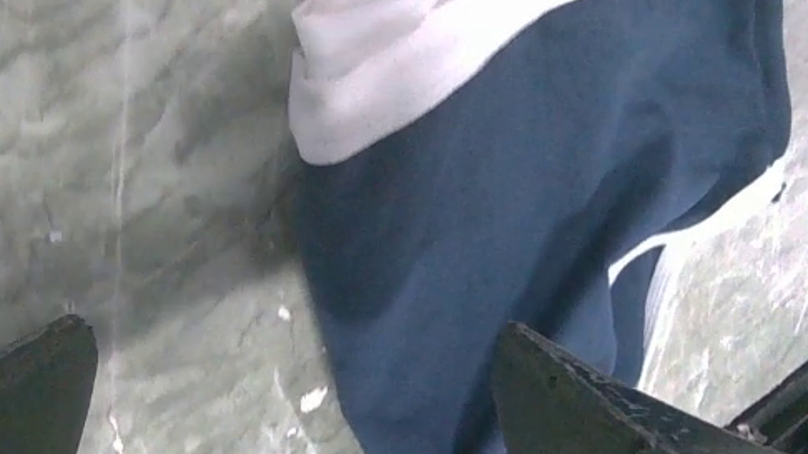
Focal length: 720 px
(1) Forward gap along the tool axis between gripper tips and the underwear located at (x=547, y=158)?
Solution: 0.058 meters in the pointing direction.
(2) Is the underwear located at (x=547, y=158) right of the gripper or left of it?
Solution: Easy: right.
